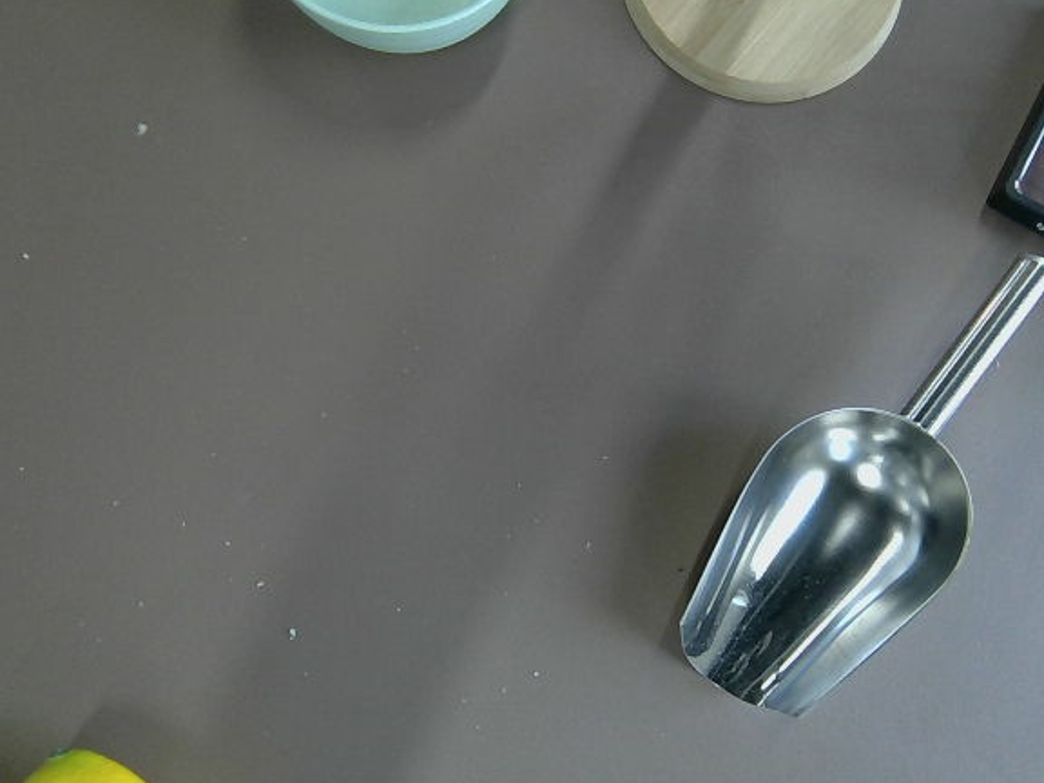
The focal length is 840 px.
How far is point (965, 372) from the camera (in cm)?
37.0
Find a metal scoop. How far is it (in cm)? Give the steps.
Position in the image: (847, 528)
Endpoints: (821, 413), (961, 553)
Span in the image = √((961 − 821)² + (553 − 413)²) = 198 px
True span ≈ 8.6 cm
Distance from the camera = focal length × true span ÷ span in the image = 840 × 8.6 ÷ 198 = 36.5 cm
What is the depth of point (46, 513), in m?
0.387
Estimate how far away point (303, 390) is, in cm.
40.1
